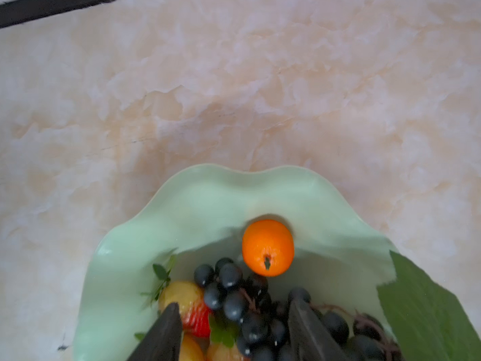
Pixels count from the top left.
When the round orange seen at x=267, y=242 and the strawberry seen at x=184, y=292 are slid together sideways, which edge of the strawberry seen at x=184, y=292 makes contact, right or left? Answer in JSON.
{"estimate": "right"}

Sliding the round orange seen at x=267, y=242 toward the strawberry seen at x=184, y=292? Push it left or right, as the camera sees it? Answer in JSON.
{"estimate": "left"}

